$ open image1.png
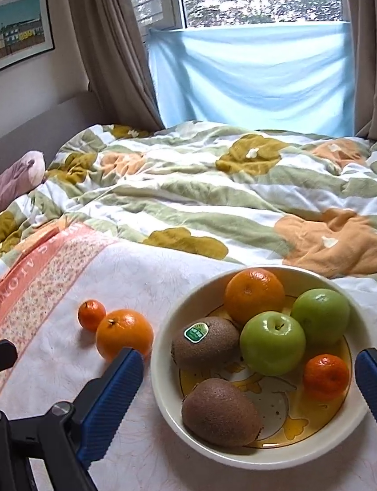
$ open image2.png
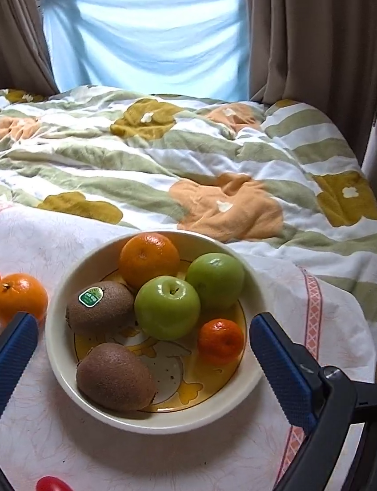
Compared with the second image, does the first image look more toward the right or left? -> left
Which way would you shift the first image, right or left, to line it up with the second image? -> left
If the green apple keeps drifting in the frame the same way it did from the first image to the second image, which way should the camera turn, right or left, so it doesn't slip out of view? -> left
